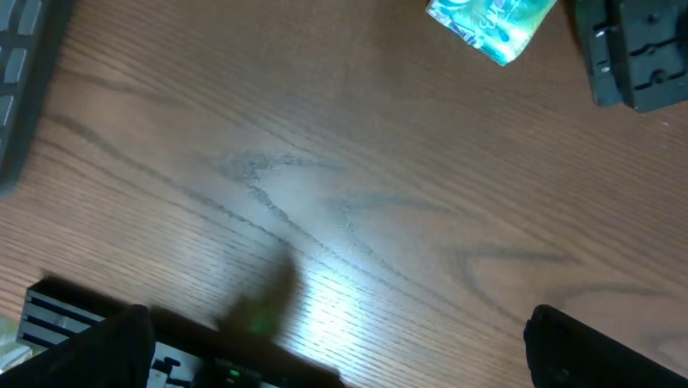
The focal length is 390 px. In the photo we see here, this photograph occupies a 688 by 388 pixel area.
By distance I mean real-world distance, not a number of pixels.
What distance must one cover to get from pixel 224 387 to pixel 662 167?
0.425 m

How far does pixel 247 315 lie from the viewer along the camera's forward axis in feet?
1.173

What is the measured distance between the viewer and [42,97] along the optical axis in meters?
0.313

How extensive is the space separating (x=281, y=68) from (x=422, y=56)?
0.372 ft

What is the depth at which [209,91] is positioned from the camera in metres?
0.316

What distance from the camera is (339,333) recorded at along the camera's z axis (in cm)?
36.0

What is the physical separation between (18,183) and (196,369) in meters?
0.229

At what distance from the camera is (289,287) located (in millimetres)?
351

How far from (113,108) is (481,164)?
1.025ft

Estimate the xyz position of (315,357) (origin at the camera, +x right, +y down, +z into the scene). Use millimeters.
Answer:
(-27, 155, 366)

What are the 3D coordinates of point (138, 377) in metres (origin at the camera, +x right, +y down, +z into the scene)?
(-0.049, 0.044, 0.091)

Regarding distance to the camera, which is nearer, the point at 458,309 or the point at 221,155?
the point at 221,155

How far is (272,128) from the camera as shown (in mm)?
321

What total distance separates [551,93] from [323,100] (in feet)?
0.606

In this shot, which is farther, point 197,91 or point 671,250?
point 671,250

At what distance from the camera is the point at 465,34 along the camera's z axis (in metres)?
0.281

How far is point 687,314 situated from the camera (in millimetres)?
354

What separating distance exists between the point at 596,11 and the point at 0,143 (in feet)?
1.443

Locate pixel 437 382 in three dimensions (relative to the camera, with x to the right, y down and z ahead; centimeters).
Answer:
(8.9, 18.0, 37.1)

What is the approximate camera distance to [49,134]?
324 millimetres

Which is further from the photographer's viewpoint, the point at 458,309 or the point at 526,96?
the point at 458,309
